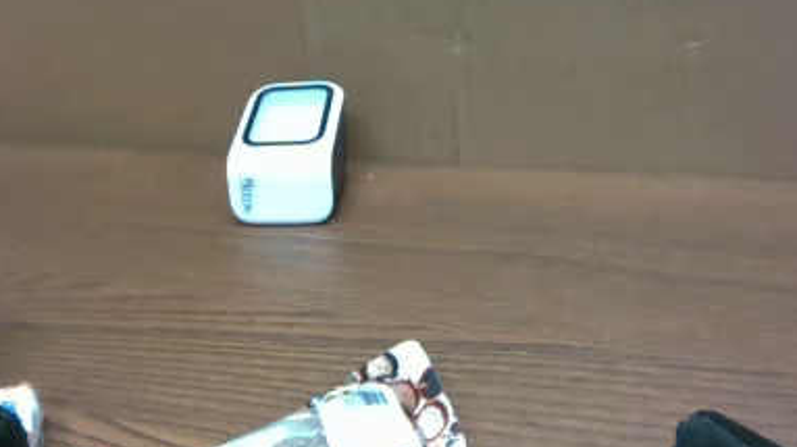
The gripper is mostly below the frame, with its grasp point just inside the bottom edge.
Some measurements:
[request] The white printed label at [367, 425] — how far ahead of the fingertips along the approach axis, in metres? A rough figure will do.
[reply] 0.17 m
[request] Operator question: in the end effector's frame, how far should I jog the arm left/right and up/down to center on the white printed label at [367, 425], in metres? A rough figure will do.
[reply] right by 0.01 m, then down by 0.15 m
